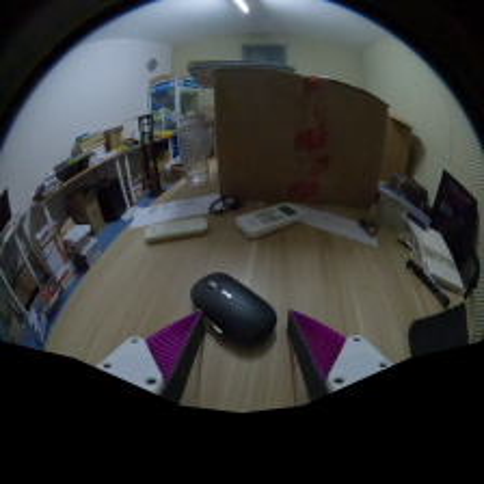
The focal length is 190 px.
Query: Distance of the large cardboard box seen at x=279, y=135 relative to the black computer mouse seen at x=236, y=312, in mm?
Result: 332
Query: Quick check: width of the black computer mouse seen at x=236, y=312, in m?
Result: 0.050
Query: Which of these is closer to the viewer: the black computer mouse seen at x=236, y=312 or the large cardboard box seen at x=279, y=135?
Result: black computer mouse
